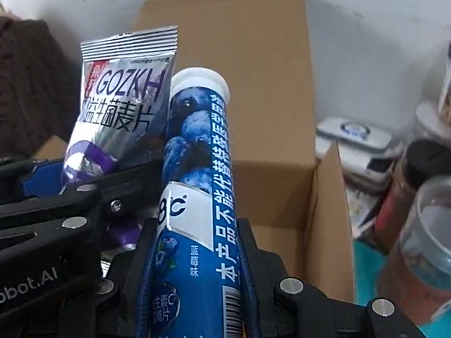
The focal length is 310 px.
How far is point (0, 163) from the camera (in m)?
0.144
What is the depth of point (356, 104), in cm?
37.0
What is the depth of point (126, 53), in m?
0.129
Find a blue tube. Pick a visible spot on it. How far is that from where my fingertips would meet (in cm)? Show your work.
Where the fingertips would meet: at (199, 230), depth ~ 12.9 cm
Blue tube: at (198, 214), depth ~ 9.9 cm
Forward = object depth - fingertip depth = 9.9 - 12.9 = -3.0 cm
Right of the fingertips ~ -0.1 cm
Down from the fingertips ~ -1.4 cm
Total distance = sqrt(forward**2 + right**2 + down**2) = sqrt((-3.0)**2 + (-0.1)**2 + (-1.4)**2) = 3.3 cm
